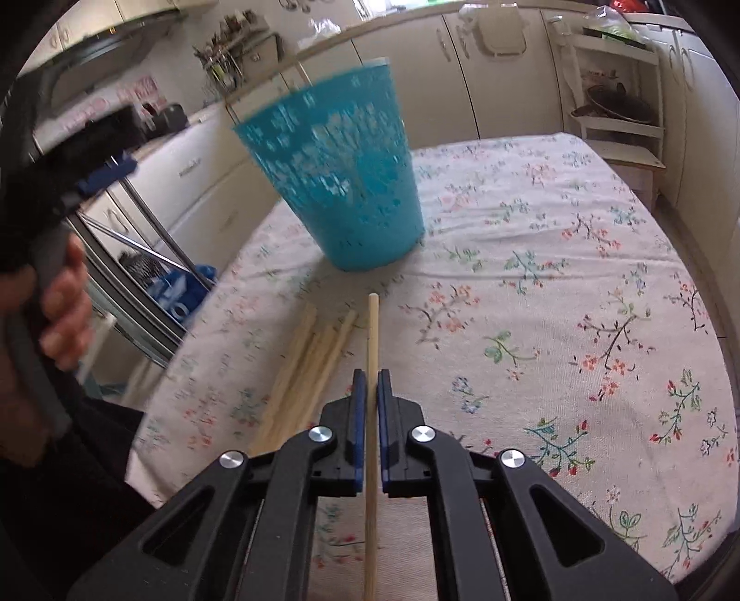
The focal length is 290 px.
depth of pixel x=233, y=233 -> roughly 1258 mm
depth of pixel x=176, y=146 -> roughly 880 mm
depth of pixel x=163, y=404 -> roughly 222 mm
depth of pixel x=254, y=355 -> roughly 228 mm
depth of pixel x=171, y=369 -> roughly 254 mm
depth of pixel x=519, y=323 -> roughly 162 mm
